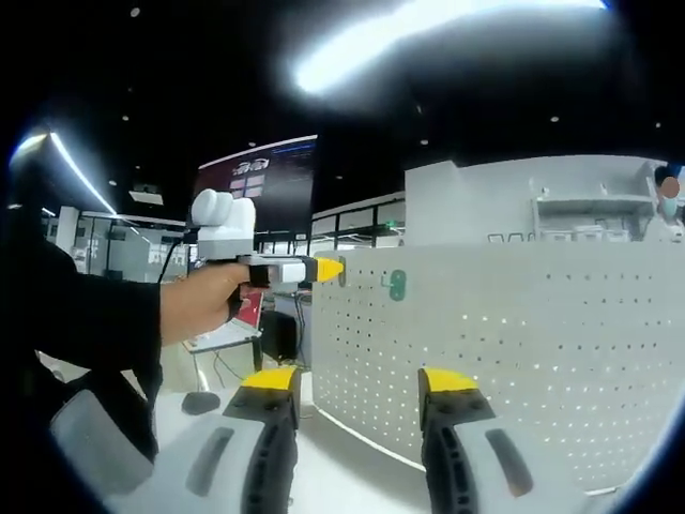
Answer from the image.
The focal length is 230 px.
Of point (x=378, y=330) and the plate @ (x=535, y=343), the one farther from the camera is point (x=378, y=330).
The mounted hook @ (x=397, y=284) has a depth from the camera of 33cm.
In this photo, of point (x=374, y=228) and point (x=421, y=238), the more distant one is point (x=374, y=228).
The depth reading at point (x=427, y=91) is 163cm.
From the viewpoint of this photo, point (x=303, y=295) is 282cm away.
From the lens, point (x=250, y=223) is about 22cm away.
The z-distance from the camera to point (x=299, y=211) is 63cm.
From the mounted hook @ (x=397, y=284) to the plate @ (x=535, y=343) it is 21cm.
